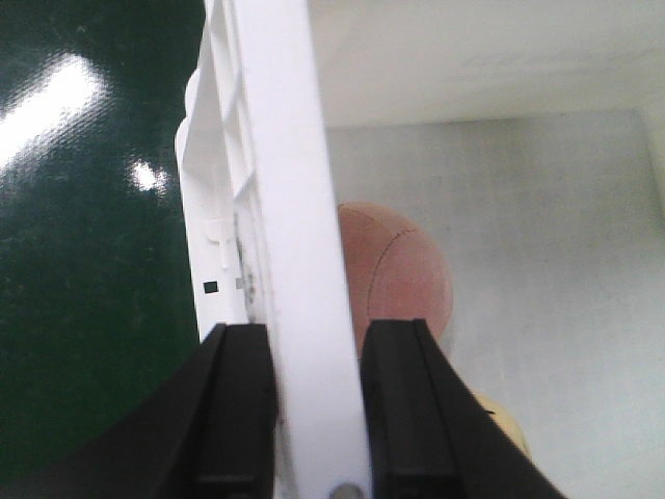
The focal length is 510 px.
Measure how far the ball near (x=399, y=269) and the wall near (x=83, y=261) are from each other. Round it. Around 0.21 m, point to point.
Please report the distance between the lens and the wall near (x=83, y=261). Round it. Approximately 0.34 m.
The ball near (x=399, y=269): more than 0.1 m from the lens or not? Yes
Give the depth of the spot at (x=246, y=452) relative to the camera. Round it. I'd say 0.08 m.
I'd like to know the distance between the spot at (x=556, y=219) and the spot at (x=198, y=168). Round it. It's about 0.26 m.
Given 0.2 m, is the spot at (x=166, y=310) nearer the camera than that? No
